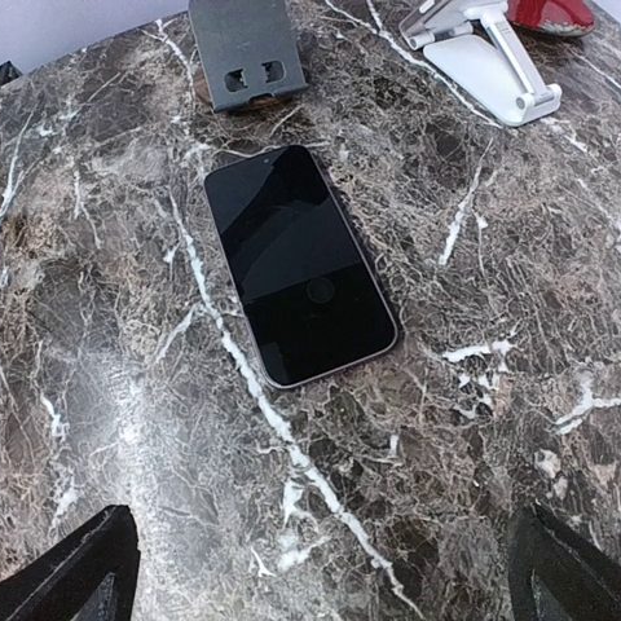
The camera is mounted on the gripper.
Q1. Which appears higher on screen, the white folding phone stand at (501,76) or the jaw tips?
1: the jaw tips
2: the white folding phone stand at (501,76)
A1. 2

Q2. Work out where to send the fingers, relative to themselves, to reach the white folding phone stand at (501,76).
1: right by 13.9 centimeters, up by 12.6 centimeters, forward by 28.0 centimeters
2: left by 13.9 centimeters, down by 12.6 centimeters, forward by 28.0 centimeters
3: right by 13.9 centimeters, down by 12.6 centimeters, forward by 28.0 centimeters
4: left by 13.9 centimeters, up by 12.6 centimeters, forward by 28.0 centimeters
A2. 1

